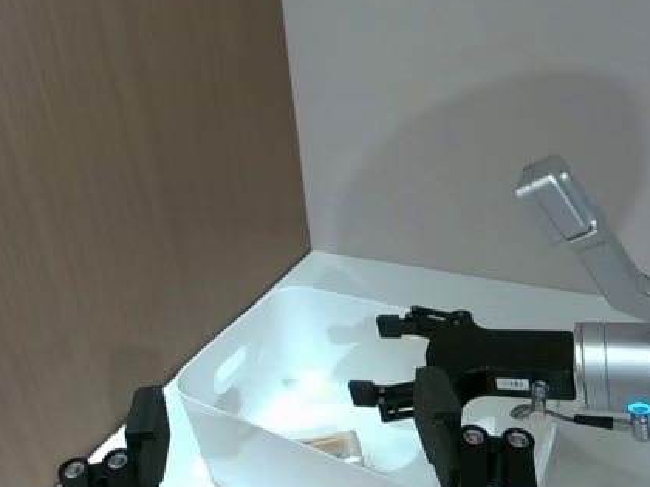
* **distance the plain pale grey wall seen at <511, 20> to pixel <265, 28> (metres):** 0.302
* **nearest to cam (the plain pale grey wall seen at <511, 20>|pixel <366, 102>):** plain pale grey wall seen at <511, 20>
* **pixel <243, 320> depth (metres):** 0.618
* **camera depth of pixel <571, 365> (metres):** 0.412
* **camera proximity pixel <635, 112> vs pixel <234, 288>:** pixel <635, 112>
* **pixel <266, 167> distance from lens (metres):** 0.833
